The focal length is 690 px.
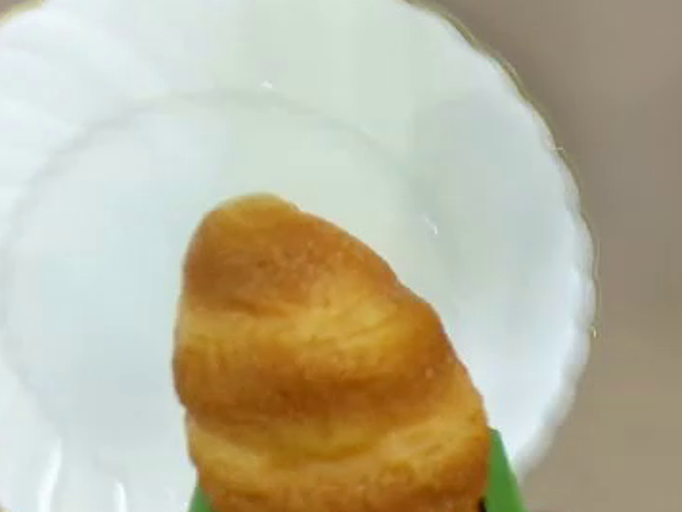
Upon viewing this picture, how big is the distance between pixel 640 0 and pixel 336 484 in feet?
0.54

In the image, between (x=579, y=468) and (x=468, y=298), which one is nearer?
(x=468, y=298)

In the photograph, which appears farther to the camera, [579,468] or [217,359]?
[579,468]

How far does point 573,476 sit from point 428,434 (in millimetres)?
170

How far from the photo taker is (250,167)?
0.614 ft

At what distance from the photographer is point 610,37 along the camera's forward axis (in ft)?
0.61

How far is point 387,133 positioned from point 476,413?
0.292 ft

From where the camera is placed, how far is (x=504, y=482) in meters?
0.13

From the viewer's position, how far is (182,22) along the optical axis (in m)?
0.17

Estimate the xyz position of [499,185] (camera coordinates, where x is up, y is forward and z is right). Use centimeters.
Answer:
(2.0, 19.0, 4.4)

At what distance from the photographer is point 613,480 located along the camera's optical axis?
25.5 cm

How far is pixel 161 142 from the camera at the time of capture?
182 millimetres

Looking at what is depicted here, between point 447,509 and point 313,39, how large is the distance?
118 mm

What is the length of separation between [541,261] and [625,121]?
5.1cm

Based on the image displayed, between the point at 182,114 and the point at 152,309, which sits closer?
the point at 182,114

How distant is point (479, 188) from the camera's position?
0.626ft

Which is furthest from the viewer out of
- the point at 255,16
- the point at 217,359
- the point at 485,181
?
the point at 485,181

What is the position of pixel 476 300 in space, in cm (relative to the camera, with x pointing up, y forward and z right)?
(-1.3, 20.6, 4.1)

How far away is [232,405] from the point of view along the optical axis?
10.8 centimetres

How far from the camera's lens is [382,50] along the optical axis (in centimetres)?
17.3

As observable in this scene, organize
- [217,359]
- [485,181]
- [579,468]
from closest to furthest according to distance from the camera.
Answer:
[217,359] → [485,181] → [579,468]

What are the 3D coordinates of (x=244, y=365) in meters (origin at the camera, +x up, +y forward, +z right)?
(-0.017, 0.107, -0.015)
